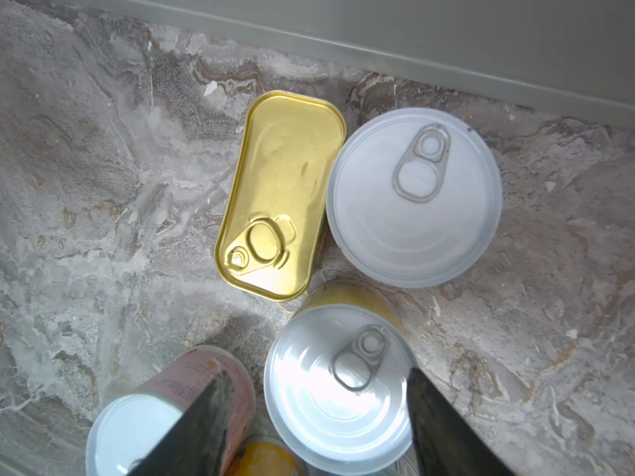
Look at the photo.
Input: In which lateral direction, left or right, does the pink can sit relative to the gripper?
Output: Confirmed: left.
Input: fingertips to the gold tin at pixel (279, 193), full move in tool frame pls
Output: 1.8 cm to the left, 4.1 cm up and 7.6 cm forward, gripper frame.
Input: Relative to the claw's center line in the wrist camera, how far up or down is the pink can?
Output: Target offset 5.2 cm down.
